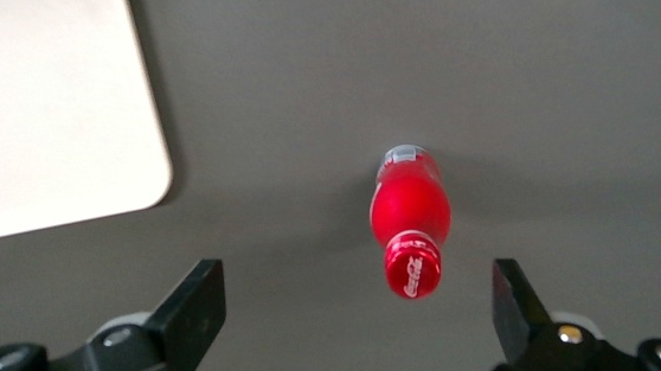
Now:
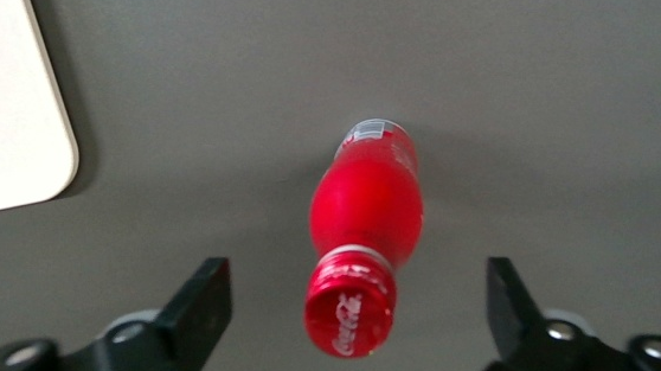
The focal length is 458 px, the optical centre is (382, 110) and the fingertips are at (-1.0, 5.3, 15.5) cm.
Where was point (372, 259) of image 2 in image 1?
[425, 238]
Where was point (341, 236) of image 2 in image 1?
[401, 226]
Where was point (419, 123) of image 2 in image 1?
[441, 148]
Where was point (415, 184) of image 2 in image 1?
[443, 193]
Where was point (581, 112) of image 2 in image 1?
[567, 138]
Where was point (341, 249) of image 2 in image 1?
[404, 233]
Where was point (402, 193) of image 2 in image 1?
[436, 199]
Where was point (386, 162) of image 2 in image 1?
[423, 178]
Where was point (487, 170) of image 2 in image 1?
[494, 184]
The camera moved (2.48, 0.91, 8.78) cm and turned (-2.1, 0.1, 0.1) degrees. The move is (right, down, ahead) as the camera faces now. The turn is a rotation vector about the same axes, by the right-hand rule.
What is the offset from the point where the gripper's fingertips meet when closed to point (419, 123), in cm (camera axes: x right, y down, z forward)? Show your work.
Match in image 1: (441, 148)
Lens distortion: small
Without the rotation = (441, 148) rotated by (2.1, -0.1, -0.1) degrees = (440, 131)
Parallax in x = 440 − 419 = 21 px
Pixels from centre = 440 − 382 = 58 px
Depth = (focal length × move right − pixels from centre × move ahead) / parallax = (458 × 2.48 − 58 × 8.78) / 21 = (1135.84 − 509.24) / 21 = 626.6 / 21 = 29.8 cm
Right of the camera = (x − centre x) × depth / focal length = (419 − 382) × 29.8 / 458 = 2.4 cm
Down from the camera = (y − centre y) × depth / focal length = (123 − 110) × 29.8 / 458 = 0.8 cm
From the fingertips = (right, down, depth) − fingertips = (2.4, 0.8, 29.8) − (-1.0, 5.3, 15.5) = (3.4, -4.5, 14.3) cm
Would the fingertips close on that exact spot? no
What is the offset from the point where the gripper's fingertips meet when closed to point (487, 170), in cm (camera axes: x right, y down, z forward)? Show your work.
Match in image 1: (494, 184)
Lens distortion: small
Without the rotation = (494, 184) rotated by (2.1, -0.1, -0.1) degrees = (493, 167)
Parallax in x = 493 − 487 = 6 px, too small to triangulate
Depth ≈ 31.4 cm
Right of the camera = (x − centre x) × depth / focal length = (487 − 382) × 31.4 / 458 = 7.2 cm
Down from the camera = (y − centre y) × depth / focal length = (170 − 110) × 31.4 / 458 = 4.1 cm
From the fingertips = (right, down, depth) − fingertips = (7.2, 4.1, 31.4) − (-1.0, 5.3, 15.5) = (8.2, -1.2, 15.9) cm
Would the fingertips close on that exact spot? no
